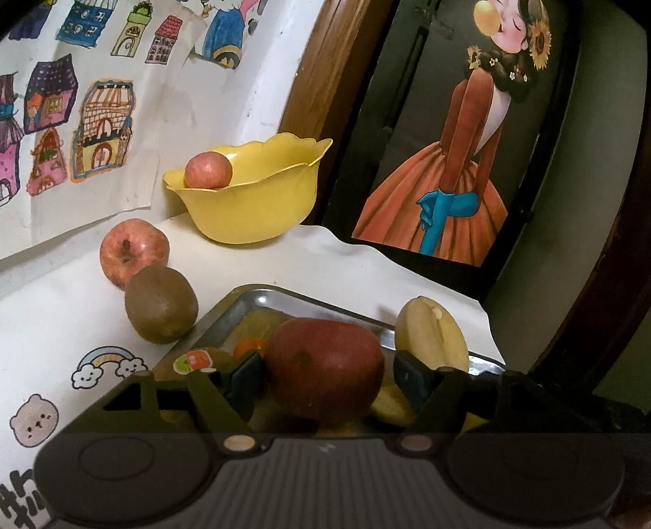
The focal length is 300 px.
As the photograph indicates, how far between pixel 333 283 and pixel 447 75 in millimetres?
694

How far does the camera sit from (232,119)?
0.437 m

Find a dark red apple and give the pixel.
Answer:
[325,366]

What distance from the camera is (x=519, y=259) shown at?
1.275m

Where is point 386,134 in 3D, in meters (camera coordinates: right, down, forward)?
(0.147, -0.372, 0.687)

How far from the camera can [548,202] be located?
1.114 metres

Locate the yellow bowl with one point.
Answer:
(253, 211)

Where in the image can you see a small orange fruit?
[247,346]

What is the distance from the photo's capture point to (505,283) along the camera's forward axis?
4.407 feet

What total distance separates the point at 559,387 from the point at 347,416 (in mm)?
911

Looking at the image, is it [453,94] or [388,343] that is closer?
[388,343]

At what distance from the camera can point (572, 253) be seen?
0.876 metres

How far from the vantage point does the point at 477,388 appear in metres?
0.087

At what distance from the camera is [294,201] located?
1.090ft

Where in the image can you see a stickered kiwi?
[195,363]

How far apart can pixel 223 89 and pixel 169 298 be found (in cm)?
35.8

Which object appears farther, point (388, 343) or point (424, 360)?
point (388, 343)

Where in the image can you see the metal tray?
(293, 299)

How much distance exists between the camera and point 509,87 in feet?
2.243

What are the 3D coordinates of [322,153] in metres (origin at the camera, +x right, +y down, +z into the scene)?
(-0.006, -0.152, 0.333)

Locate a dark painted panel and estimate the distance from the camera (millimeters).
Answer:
(448, 162), 779 millimeters

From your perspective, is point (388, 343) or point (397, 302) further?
point (397, 302)

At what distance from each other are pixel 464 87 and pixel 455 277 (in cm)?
66.7
